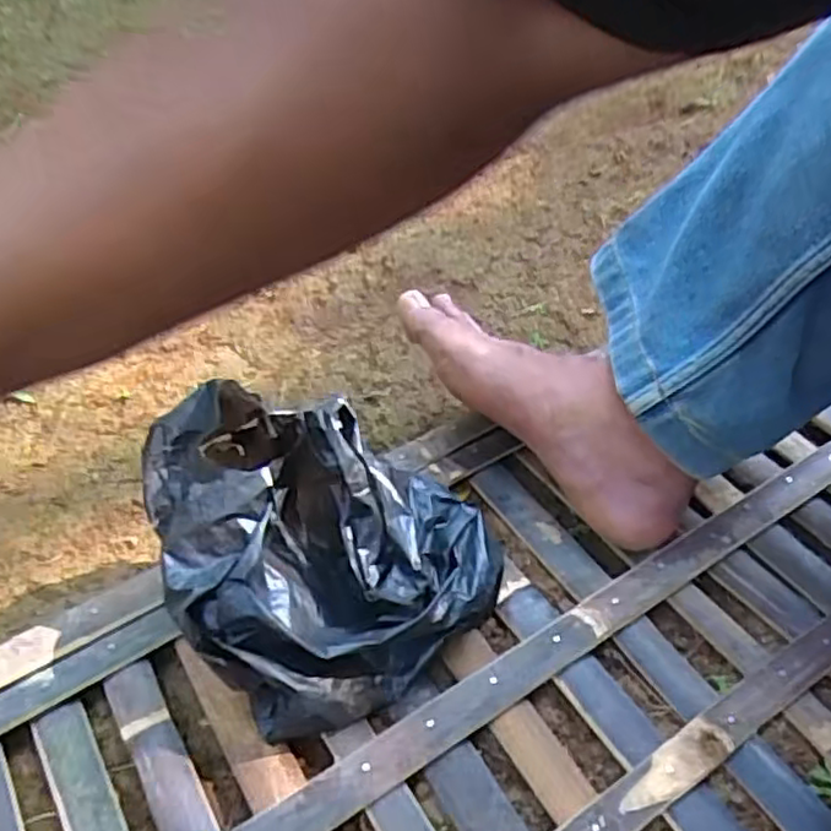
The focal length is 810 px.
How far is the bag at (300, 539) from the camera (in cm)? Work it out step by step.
Opposite edges: (184, 397), (412, 684)
Real size ≈ 21.7 cm
Size in the image = √((412 − 184)² + (684 − 397)²) = 367 px
Distance from the camera = focal length × real size ÷ size in the image = 810 × 21.7 ÷ 367 = 47.9 cm
